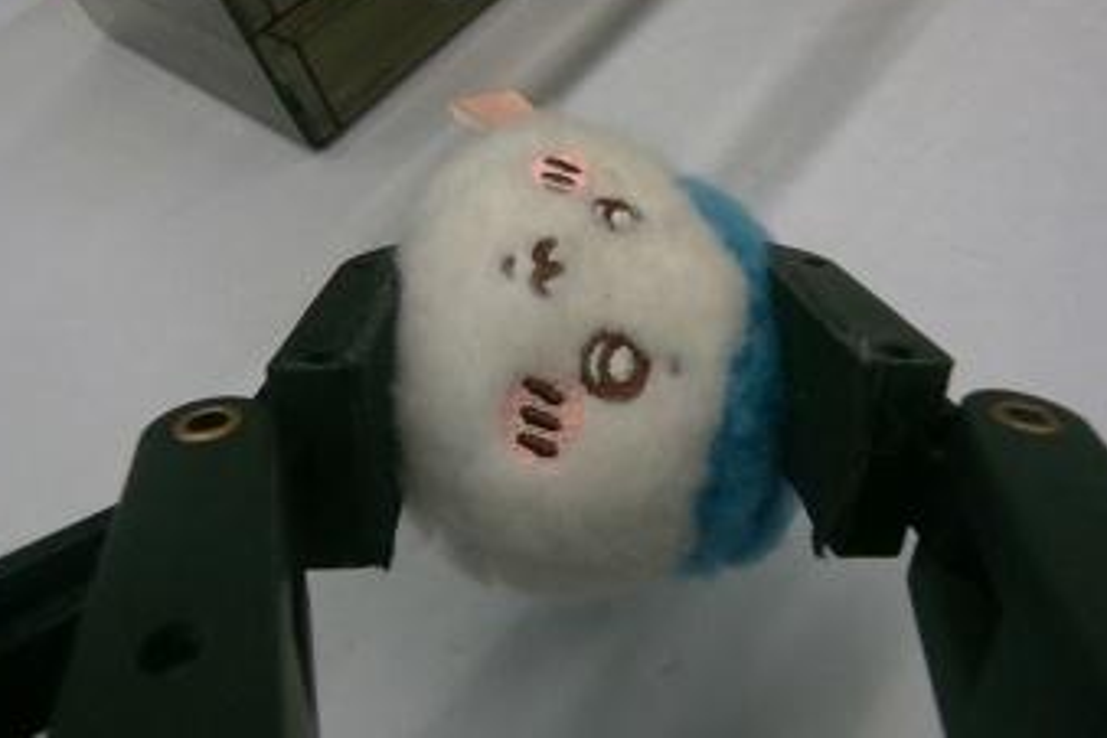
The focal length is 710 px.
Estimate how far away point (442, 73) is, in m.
0.21
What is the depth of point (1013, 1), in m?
0.19
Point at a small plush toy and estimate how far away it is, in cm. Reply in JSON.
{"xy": [589, 360], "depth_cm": 9.0}
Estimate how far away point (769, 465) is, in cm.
9.5
